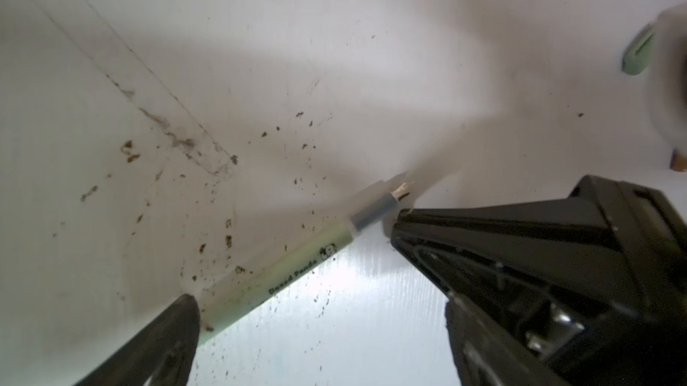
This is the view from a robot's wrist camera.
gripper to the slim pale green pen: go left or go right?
left
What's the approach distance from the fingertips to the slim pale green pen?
1.7 cm
